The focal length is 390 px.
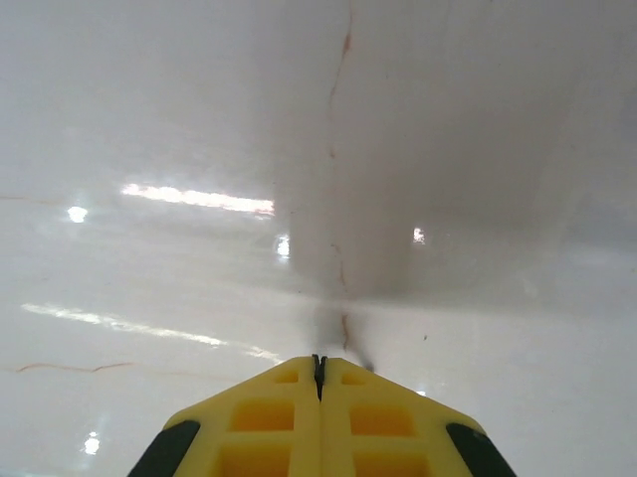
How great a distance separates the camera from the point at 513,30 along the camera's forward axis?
0.07 meters

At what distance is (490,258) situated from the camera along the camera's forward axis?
0.10m

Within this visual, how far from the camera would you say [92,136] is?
0.311 feet

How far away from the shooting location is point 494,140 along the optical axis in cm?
8.4

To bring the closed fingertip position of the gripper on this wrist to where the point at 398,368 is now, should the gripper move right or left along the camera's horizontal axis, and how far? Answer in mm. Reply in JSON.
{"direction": "right", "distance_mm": 24}

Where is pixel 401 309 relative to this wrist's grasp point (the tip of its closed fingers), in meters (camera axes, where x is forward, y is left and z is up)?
(0.016, -0.023, 0.014)

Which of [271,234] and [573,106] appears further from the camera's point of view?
[271,234]

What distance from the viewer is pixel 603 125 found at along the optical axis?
0.264ft

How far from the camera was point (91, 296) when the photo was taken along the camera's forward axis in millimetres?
121

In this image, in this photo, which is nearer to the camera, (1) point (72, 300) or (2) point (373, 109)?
(2) point (373, 109)

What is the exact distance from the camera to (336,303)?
4.37 inches

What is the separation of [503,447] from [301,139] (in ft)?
0.41

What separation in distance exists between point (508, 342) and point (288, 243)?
0.07 metres

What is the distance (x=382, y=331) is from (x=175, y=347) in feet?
0.22

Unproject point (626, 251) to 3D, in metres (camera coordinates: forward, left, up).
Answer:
(0.093, -0.075, -0.004)

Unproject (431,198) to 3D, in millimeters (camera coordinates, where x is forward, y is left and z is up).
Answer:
(93, -28, 9)

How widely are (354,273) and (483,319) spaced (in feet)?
0.13

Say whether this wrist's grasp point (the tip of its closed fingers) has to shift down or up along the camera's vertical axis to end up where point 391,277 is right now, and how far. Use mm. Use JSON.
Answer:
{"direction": "up", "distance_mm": 23}

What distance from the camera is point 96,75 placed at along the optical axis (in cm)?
8.7

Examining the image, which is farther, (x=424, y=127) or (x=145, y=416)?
(x=145, y=416)

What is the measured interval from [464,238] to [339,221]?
1.23 inches

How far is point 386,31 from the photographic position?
77mm

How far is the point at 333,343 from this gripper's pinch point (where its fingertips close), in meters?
0.03

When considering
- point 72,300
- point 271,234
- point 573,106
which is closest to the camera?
point 573,106

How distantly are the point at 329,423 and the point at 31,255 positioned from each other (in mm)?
105

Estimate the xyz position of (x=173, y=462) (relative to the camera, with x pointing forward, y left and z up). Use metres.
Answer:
(0.053, 0.019, -0.031)

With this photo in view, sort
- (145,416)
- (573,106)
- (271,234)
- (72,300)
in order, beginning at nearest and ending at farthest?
1. (573,106)
2. (271,234)
3. (72,300)
4. (145,416)
